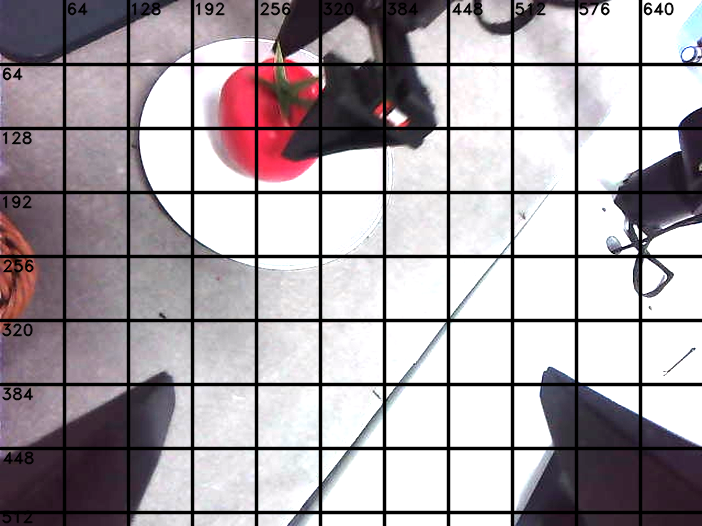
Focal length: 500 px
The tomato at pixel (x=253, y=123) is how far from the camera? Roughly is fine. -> about 32 cm
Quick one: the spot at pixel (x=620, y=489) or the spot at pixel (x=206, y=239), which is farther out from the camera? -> the spot at pixel (x=206, y=239)
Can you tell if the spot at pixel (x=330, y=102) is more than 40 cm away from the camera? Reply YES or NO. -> NO
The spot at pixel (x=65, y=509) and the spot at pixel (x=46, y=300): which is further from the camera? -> the spot at pixel (x=46, y=300)
